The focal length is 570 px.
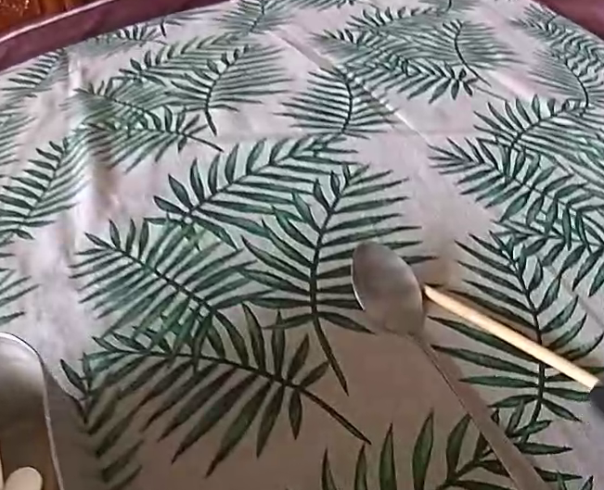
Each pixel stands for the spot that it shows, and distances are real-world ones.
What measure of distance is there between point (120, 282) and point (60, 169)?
0.13 metres

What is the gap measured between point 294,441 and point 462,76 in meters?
0.33

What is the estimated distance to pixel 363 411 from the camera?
212 mm

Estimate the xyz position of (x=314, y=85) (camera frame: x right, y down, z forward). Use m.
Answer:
(0.008, -0.120, 0.414)

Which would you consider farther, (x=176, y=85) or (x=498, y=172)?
(x=176, y=85)

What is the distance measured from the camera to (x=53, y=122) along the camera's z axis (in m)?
0.41

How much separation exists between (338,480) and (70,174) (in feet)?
0.87

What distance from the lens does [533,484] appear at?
184mm

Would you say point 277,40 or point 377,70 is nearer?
point 377,70

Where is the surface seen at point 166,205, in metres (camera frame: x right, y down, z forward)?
(-0.076, -0.025, 0.317)

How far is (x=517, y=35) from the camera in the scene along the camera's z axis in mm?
503

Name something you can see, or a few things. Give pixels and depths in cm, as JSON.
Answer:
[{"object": "leaf-print tablecloth", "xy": [203, 157], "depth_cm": 34.9}, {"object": "wooden chopstick", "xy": [510, 335], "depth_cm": 23.2}, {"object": "long steel spoon", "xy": [387, 287], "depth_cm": 24.8}, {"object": "grey tray", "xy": [55, 408], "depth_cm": 17.0}]

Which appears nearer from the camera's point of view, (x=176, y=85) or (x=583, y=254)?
(x=583, y=254)

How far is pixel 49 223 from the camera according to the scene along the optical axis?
0.32 metres

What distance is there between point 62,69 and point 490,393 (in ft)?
1.54

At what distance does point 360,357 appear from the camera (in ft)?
0.76

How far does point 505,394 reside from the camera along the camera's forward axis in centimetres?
21.4

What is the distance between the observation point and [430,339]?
0.24 m
